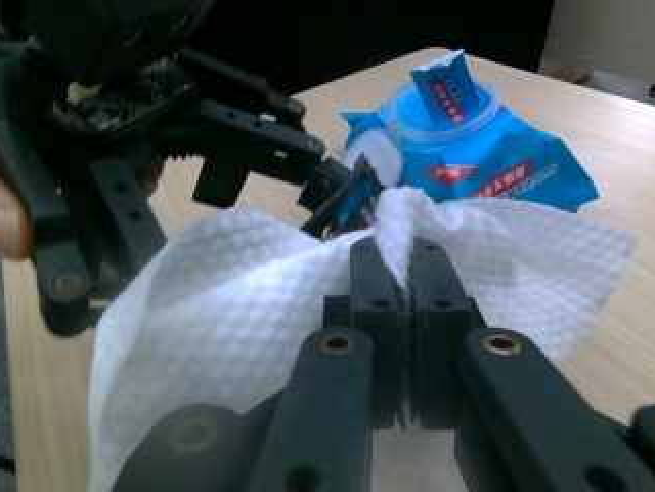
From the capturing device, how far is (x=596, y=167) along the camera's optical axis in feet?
1.211

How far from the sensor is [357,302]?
77 millimetres

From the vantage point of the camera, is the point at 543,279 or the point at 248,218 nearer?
the point at 248,218

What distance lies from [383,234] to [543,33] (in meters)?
1.415

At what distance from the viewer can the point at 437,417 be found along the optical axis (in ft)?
0.249

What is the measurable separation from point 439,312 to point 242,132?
0.373 feet

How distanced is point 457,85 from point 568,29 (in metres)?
1.561

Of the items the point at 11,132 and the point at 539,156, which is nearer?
the point at 11,132

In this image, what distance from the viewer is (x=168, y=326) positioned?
3.52 inches

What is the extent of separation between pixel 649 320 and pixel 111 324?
10.97 inches

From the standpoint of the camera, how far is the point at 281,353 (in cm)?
9.2

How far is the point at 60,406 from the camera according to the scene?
10.64 inches

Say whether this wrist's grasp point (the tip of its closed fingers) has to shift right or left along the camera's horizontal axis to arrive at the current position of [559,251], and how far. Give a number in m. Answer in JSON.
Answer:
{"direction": "right", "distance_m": 0.048}

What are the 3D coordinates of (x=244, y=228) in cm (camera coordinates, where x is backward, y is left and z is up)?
(-9.8, 1.8, 0.4)

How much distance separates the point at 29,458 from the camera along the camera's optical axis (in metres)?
0.247

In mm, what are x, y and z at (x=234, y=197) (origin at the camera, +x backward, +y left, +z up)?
(-194, 40, 21)

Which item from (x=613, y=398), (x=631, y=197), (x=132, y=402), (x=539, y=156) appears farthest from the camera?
(x=631, y=197)

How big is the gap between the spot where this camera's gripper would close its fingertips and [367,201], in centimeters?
6.4

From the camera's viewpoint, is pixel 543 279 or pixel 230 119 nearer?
pixel 543 279

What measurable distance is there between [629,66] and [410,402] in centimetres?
176.8

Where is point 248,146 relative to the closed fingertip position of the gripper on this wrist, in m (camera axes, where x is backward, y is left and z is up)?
(-0.054, 0.045, 0.043)

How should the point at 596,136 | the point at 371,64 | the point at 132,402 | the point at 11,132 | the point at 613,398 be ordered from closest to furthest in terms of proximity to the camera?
the point at 132,402 < the point at 11,132 < the point at 613,398 < the point at 596,136 < the point at 371,64

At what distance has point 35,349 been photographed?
12.18 inches

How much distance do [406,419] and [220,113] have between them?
0.124 metres

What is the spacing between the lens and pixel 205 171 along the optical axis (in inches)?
7.21

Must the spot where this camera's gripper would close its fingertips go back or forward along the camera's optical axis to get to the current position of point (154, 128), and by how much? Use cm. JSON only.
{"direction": "forward", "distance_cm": 3.7}

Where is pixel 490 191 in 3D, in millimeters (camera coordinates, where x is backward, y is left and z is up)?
(-277, -104, 35)
